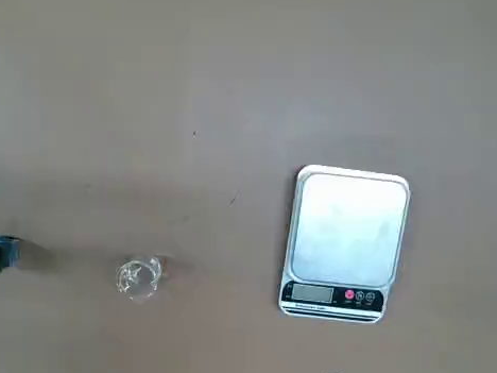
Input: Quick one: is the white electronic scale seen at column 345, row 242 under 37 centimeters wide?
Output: Yes.
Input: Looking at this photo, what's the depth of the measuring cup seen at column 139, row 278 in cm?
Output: 56.5 centimeters.
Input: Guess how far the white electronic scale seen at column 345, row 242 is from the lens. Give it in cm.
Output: 52.9 centimeters.
